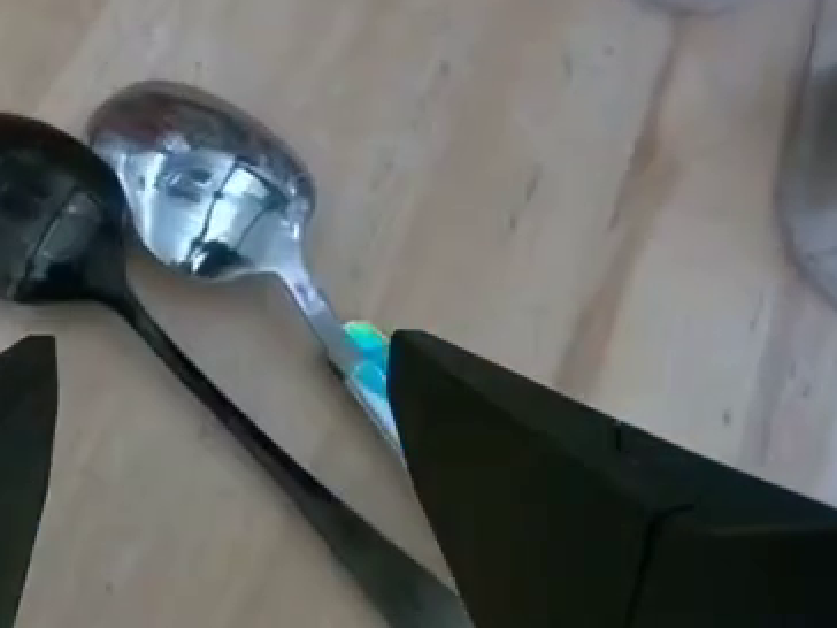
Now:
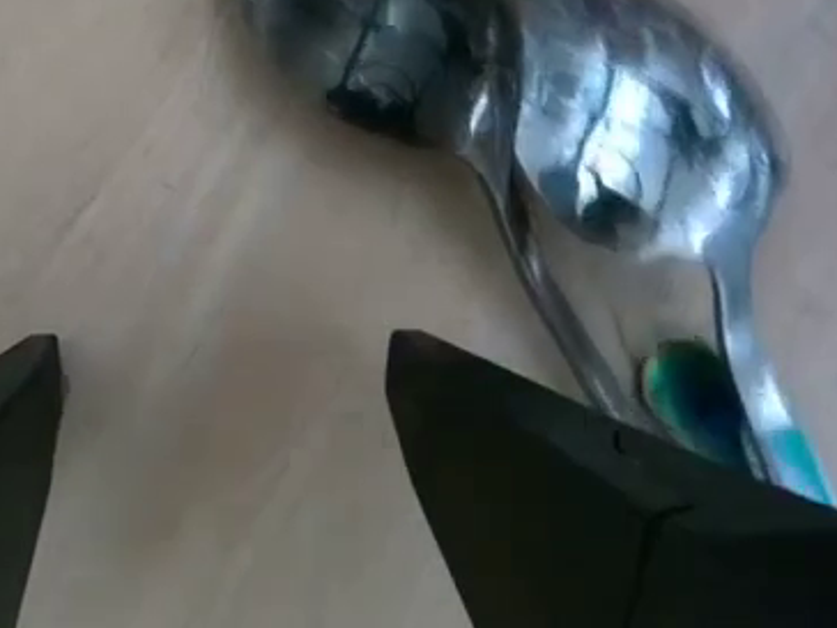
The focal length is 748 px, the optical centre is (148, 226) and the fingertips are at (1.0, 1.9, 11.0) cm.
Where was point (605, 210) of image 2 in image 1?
[216, 260]
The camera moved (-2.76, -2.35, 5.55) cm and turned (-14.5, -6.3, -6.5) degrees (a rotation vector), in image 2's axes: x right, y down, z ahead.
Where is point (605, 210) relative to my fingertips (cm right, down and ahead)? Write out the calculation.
In image 1: (216, 260)
Lens distortion: small
Without the rotation = (216, 260) rotated by (14.5, 6.3, 6.5) degrees = (309, 80)
Shift in x = 309 − 605 = -296 px
Pixels from centre = 309 − 148 = 161 px
Depth = (focal length × move right − pixels from centre × move ahead) / shift = (748 × (-2.76) − 161 × 5.55) / (-296) = (-2064.48 − 893.55) / (-296) = -2958.03 / (-296) = 10.0 cm
Right of the camera = (x − centre x) × depth / focal length = (605 − 148) × 10.0 / 748 = 6.1 cm
Down from the camera = (y − centre y) × depth / focal length = (210 − 226) × 10.0 / 748 = -0.2 cm
From the fingertips = (right, down, depth) − fingertips = (6.1, -0.2, 10.0) − (1.0, 1.9, 11.0) = (5.1, -2.1, -1.0) cm
Would closing now pinch that exact spot? no
